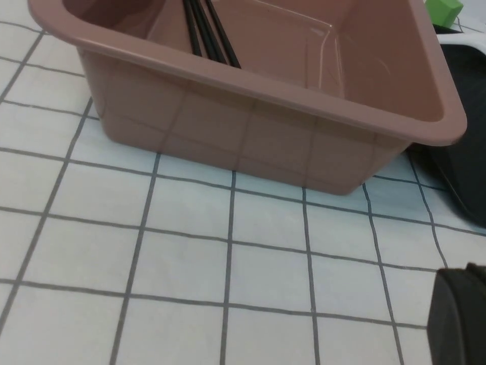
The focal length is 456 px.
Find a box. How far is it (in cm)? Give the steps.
Position in the image: (264, 137)
Edge pixels: (92, 97), (459, 97)
Size in the image = 459 − 92 = 367 px
Real size ≈ 20.6 cm
Depth = focal length × real size ÷ size in the image = 456 × 20.6 ÷ 367 = 25.6 cm
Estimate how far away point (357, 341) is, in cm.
24.0
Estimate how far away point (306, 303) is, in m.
0.246
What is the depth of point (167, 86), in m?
0.226
